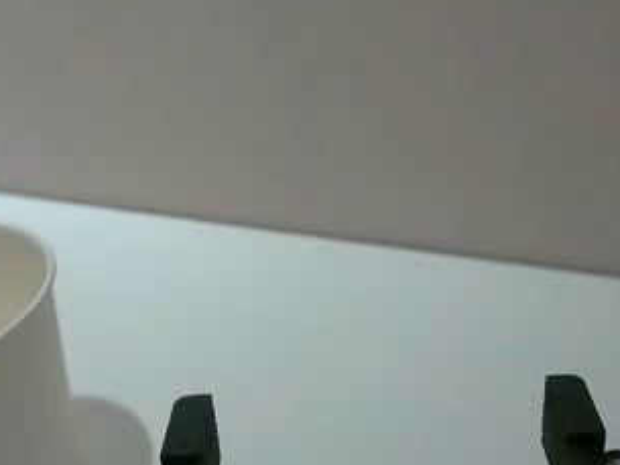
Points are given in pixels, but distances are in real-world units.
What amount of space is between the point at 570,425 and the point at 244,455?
23.7 cm

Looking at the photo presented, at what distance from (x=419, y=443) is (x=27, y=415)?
6.70 inches

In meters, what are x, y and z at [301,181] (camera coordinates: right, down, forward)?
(-0.004, -0.030, 0.471)

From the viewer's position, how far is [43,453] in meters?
0.31

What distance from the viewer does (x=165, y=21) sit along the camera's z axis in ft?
1.44

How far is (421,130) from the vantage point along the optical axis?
1.382ft

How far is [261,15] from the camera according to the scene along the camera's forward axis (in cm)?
41.3

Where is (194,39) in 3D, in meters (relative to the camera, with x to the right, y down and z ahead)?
(-0.063, -0.106, 0.438)

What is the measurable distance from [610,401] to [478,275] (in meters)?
0.10

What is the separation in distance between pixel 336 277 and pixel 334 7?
15.1cm

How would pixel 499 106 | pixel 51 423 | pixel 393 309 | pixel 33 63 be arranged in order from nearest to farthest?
1. pixel 51 423
2. pixel 499 106
3. pixel 393 309
4. pixel 33 63

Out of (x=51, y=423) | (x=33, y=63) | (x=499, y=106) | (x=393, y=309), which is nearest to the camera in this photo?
(x=51, y=423)

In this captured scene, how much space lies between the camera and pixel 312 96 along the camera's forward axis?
17.03 inches

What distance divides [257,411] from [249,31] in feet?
0.64

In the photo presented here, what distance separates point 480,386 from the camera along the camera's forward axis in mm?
390

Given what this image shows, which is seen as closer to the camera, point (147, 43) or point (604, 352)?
point (604, 352)

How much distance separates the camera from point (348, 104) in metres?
0.43

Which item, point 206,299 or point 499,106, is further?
point 206,299

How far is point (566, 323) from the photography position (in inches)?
16.21

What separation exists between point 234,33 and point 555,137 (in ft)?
0.58

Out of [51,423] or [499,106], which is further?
[499,106]

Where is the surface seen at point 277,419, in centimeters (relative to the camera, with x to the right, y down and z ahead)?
(-1.5, 8.7, 38.3)

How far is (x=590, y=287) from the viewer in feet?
1.40
